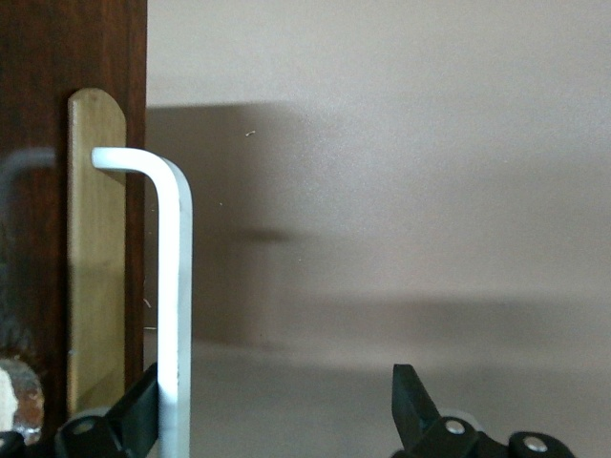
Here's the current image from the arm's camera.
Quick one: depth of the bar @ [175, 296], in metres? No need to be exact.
Roughly 0.12 metres
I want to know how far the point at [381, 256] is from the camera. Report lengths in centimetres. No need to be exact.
Roughly 26 centimetres
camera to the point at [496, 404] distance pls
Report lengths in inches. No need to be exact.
Roughly 10 inches
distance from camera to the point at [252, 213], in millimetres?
Roughly 269 millimetres
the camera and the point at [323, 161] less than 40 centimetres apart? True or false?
True
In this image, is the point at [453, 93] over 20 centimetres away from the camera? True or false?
True
